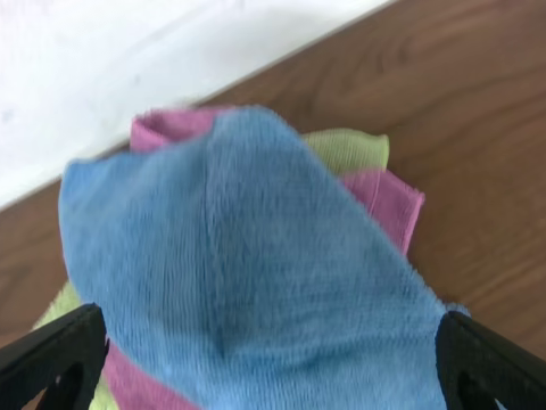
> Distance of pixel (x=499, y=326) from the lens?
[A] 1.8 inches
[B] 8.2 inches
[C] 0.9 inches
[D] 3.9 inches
[B]
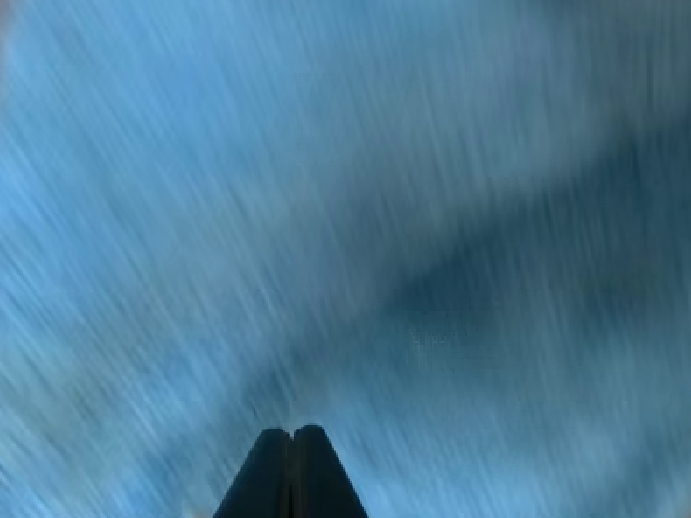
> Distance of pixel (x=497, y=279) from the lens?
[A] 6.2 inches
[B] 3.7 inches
[A]
